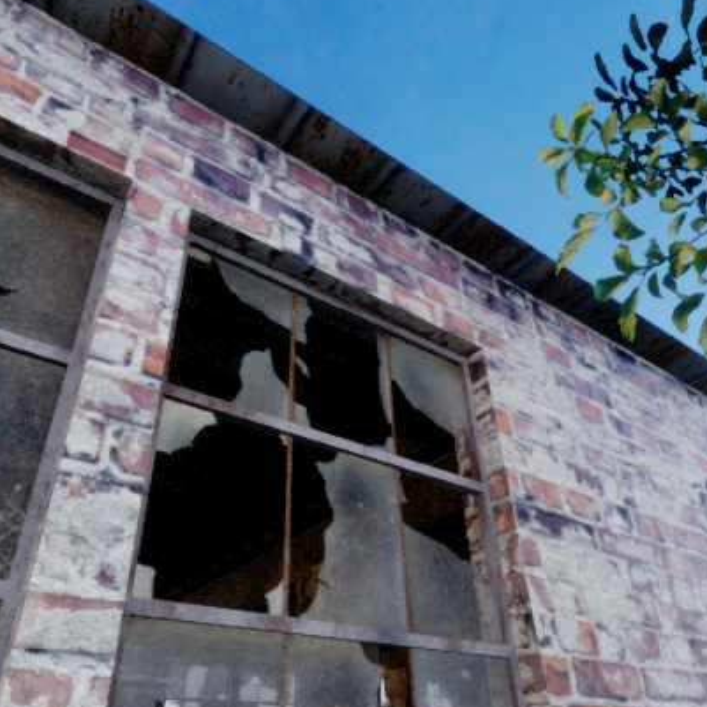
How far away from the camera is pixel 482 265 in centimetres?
375

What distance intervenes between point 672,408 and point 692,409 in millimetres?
362

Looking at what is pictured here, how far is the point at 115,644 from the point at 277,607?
914 centimetres

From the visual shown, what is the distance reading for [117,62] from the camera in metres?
2.61

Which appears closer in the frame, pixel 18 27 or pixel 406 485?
pixel 18 27

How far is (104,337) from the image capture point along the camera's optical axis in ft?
6.01

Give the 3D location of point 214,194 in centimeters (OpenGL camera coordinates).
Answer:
(-62, 68, -254)

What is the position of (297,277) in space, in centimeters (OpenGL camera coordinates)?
(-28, 35, -275)

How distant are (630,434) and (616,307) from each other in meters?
0.91

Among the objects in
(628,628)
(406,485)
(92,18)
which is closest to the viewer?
(92,18)

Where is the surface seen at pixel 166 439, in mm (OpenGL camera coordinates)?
(-1673, -781, -4885)

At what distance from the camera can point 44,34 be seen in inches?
95.5

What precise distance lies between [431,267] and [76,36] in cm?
202

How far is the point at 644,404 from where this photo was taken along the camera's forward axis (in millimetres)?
4194

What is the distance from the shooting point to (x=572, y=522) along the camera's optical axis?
2.89 metres

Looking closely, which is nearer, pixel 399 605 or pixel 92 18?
pixel 92 18

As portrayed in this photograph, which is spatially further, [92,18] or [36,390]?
[36,390]

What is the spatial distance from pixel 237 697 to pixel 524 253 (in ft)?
43.6

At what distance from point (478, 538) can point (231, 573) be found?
17.4 feet

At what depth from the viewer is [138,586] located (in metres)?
8.41

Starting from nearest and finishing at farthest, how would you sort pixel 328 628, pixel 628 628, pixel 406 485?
1. pixel 328 628
2. pixel 628 628
3. pixel 406 485

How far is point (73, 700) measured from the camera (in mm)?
1237

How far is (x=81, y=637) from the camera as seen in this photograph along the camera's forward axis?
52.1 inches
